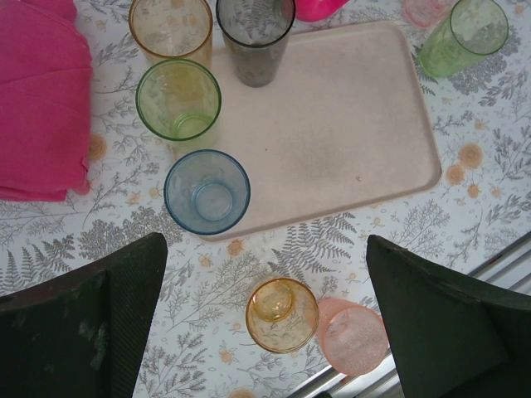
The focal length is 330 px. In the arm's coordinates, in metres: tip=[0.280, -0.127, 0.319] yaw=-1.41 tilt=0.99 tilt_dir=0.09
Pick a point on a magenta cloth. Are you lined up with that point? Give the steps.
Magenta cloth: pixel (36, 99)
Spot straight below the gripper: (245, 239)
Gap right in the picture ≈ -0.246 m
Gap up in the picture ≈ 0.159 m
Picture right, in the arm's axes = (cos(yaw), sin(yaw)) = (cos(-1.41), sin(-1.41)) = (0.160, -0.987)
Picture up, in the arm's axes = (-sin(yaw), cos(yaw)) = (0.987, 0.160)
Move = gap right * picture right + gap up * picture up = -0.246 * (0.160, -0.987) + 0.159 * (0.987, 0.160) = (0.118, 0.268) m
Goal = tip + move = (0.280, -0.127) + (0.118, 0.268) = (0.398, 0.141) m
Distance to move = sqrt(0.118^2 + 0.268^2) = 0.293 m
Lined up (within 0.02 m)? 0.293 >= 0.02, so no
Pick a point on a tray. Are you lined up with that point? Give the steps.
Tray: pixel (332, 123)
Spot straight below the gripper: (245, 239)
Gap right in the picture ≈ 0.127 m
Gap up in the picture ≈ 0.170 m
Picture right, in the arm's axes = (cos(yaw), sin(yaw)) = (cos(-1.41), sin(-1.41)) = (0.160, -0.987)
Picture up, in the arm's axes = (-sin(yaw), cos(yaw)) = (0.987, 0.160)
Move = gap right * picture right + gap up * picture up = 0.127 * (0.160, -0.987) + 0.170 * (0.987, 0.160) = (0.188, -0.098) m
Goal = tip + move = (0.280, -0.127) + (0.188, -0.098) = (0.468, -0.225) m
Distance to move = sqrt(0.188^2 + (-0.098)^2) = 0.212 m
Lined up (within 0.02 m)? 0.212 >= 0.02, so no
